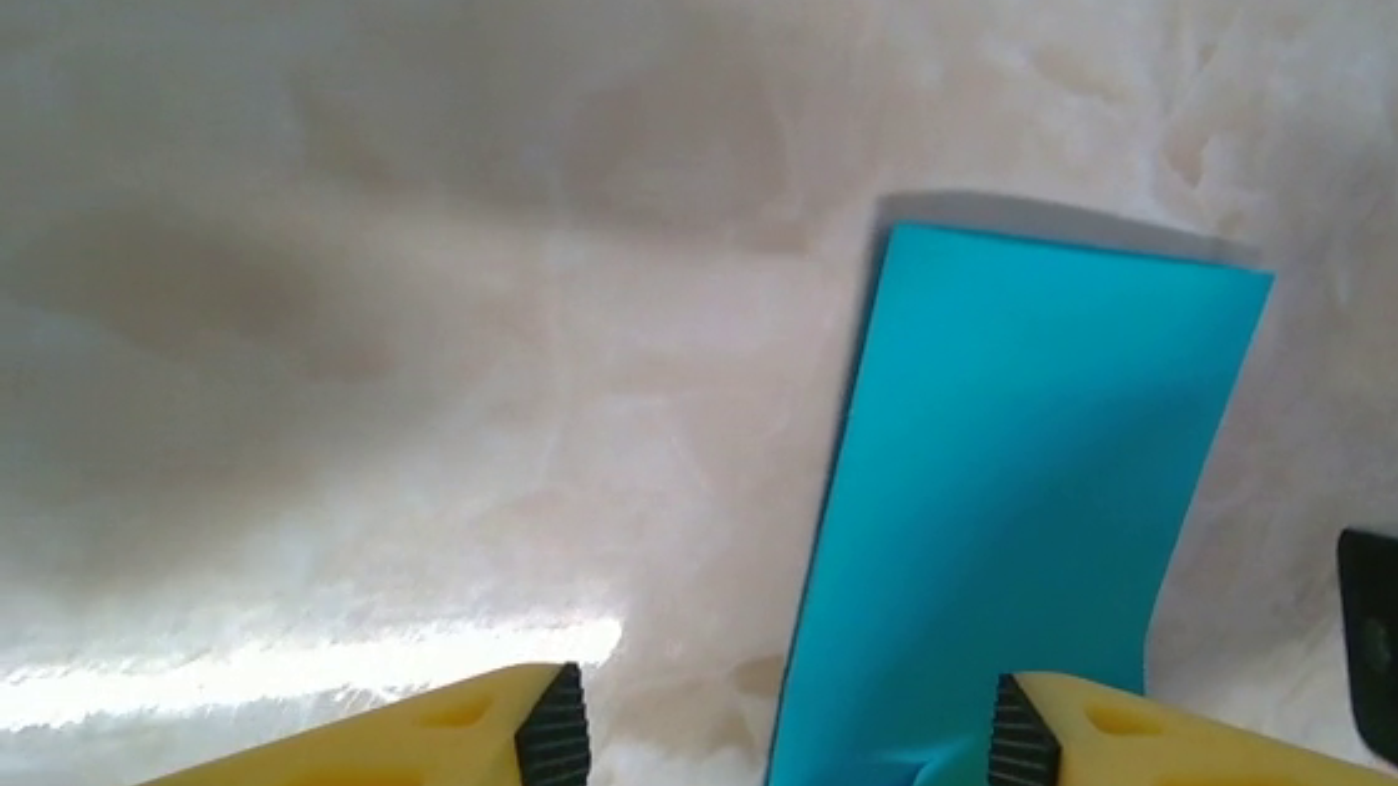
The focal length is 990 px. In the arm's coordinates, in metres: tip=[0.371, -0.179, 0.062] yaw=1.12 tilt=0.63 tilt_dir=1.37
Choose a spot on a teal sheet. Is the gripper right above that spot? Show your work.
Teal sheet: at (1039, 385)
Spot straight below the gripper: (590, 529)
Error right in the picture: about 0.082 m
Error up in the picture: about 0.004 m
Picture right, in the arm's axes = (cos(yaw), sin(yaw)) = (cos(1.12), sin(1.12)) = (0.436, 0.900)
Picture up, in the arm's axes = (-sin(yaw), cos(yaw)) = (-0.900, 0.436)
Move = error right * picture right + error up * picture up = 0.082 * (0.436, 0.900) + 0.004 * (-0.900, 0.436) = (0.032, 0.076) m
Target = tip + move = (0.371, -0.179) + (0.032, 0.076) = (0.403, -0.103) m
Distance to move = sqrt(0.032^2 + 0.076^2) = 0.082 m
Lined up (within 0.02 m)? 0.082 >= 0.02, so no
